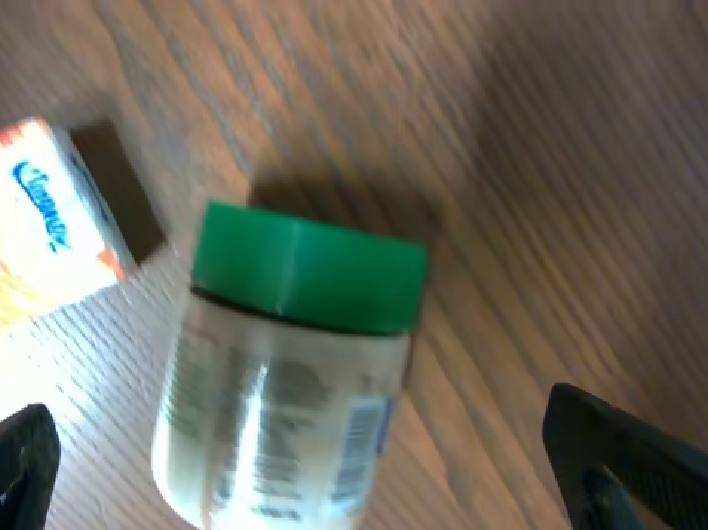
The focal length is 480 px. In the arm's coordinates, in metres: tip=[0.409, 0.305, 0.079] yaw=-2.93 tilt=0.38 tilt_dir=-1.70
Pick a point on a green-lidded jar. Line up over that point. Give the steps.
Green-lidded jar: pixel (294, 278)
Where the gripper would land: (277, 399)
Offset right in the picture ≈ 0.005 m
Offset up in the picture ≈ 0.029 m
Picture right, in the arm's axes = (cos(yaw), sin(yaw)) = (cos(-2.93), sin(-2.93)) = (-0.978, -0.210)
Picture up, in the arm's axes = (-sin(yaw), cos(yaw)) = (0.210, -0.978)
Move = offset right * picture right + offset up * picture up = 0.005 * (-0.978, -0.210) + 0.029 * (0.210, -0.978) = (0.001, -0.029) m
Target = tip + move = (0.409, 0.305) + (0.001, -0.029) = (0.410, 0.276) m
Length of the move = sqrt(0.001^2 + (-0.029)^2) = 0.029 m
Lined up already (within 0.02 m)? 0.029 >= 0.02, so no
